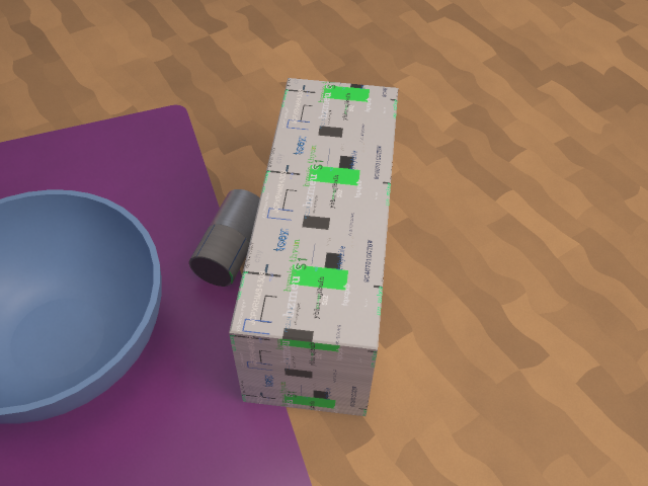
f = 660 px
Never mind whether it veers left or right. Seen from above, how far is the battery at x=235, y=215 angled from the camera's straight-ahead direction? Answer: 18°
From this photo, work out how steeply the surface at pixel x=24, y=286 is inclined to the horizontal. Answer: 40°
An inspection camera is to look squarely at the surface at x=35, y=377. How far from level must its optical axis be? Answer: 86°
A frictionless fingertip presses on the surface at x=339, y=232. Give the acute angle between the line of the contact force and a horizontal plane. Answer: 90°
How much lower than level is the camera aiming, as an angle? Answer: 54°
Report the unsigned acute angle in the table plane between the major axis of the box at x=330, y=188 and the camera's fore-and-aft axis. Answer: 5°
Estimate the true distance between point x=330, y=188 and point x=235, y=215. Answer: 71 mm
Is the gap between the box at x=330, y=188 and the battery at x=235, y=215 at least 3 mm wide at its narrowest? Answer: yes
